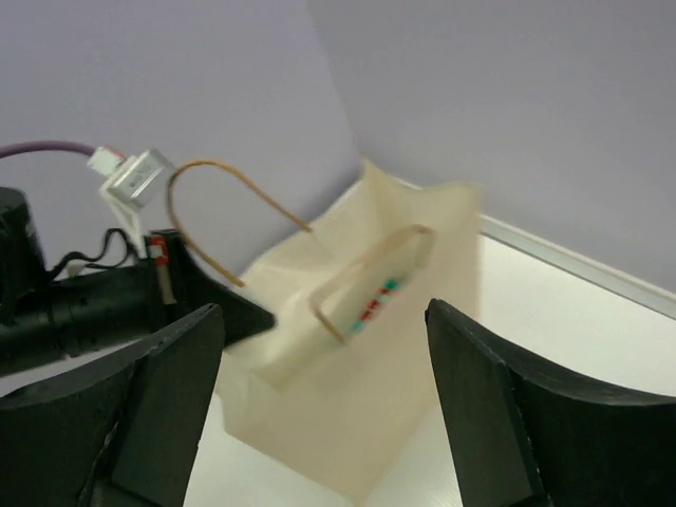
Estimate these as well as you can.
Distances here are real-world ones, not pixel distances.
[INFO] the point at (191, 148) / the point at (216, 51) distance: 135 mm
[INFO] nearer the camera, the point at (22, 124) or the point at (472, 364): the point at (472, 364)
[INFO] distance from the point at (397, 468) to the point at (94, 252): 487 mm
